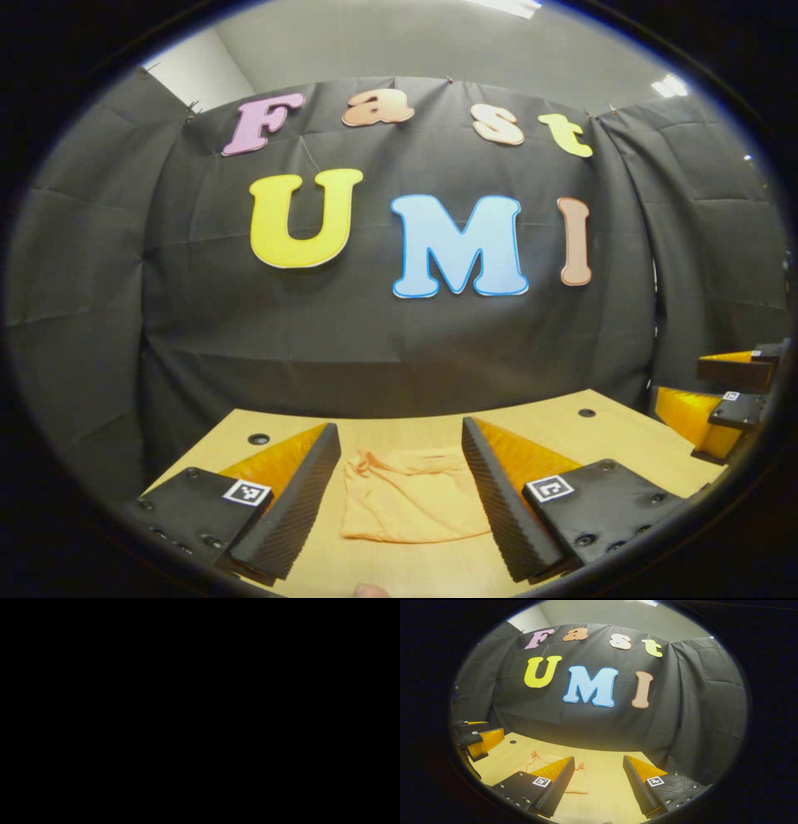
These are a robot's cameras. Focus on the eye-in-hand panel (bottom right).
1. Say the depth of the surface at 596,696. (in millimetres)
637
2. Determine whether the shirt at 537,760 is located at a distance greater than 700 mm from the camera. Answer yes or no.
No.
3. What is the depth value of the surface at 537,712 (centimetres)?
62.1
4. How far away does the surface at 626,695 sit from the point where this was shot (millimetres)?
642
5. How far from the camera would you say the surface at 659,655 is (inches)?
24.0
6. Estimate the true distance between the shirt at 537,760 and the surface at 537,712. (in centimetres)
38.3
